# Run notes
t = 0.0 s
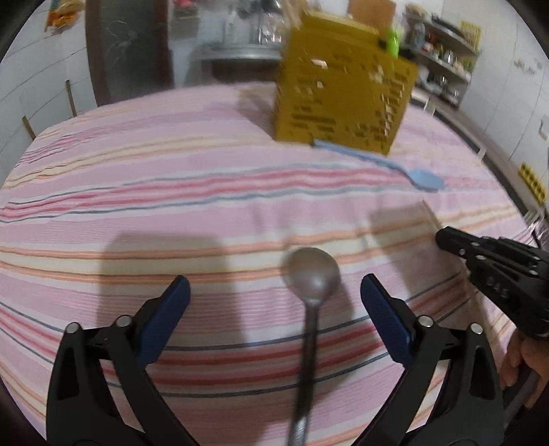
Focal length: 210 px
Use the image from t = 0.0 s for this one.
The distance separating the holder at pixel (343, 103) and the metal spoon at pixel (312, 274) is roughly 0.176 meters.
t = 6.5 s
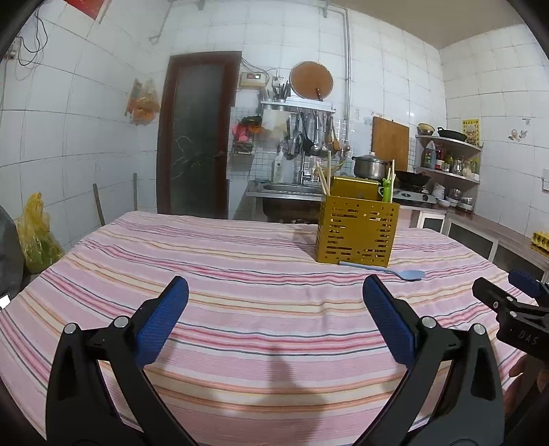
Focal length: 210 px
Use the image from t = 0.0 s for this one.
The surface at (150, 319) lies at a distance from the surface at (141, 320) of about 0.004 meters.
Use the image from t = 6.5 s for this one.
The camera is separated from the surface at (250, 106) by 1.509 meters.
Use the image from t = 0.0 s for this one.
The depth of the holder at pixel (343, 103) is 0.191 meters.
